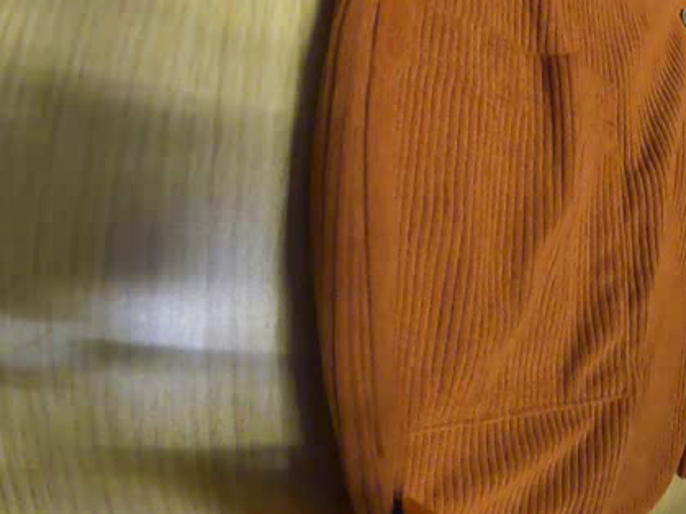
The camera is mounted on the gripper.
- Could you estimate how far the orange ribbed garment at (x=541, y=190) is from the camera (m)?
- 0.144 m
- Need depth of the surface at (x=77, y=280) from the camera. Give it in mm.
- 97 mm
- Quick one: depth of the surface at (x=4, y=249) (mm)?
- 90 mm
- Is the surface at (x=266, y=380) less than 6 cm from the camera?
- no
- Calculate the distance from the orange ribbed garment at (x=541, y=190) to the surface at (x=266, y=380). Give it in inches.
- 3.8 in
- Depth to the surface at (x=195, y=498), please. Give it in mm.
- 109 mm
